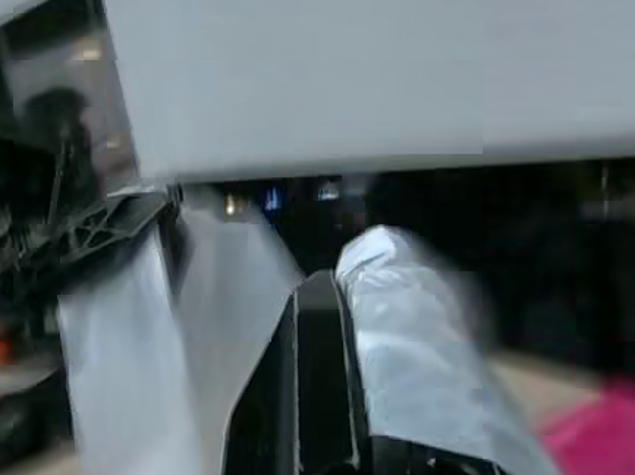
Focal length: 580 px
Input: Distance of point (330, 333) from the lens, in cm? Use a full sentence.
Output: From the viewpoint of this photo, point (330, 333) is 7.2 centimetres away.
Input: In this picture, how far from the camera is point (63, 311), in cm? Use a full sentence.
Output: Along the camera's viewing axis, point (63, 311) is 21.7 centimetres out.
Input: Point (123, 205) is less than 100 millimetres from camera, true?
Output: no
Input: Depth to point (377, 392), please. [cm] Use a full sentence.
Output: The distance from the camera to point (377, 392) is 6.5 centimetres.
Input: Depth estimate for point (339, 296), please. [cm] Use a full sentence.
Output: The z-distance from the camera to point (339, 296) is 8.3 centimetres.
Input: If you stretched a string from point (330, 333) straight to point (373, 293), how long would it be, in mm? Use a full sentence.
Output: The distance separating point (330, 333) and point (373, 293) is roughly 16 millimetres.
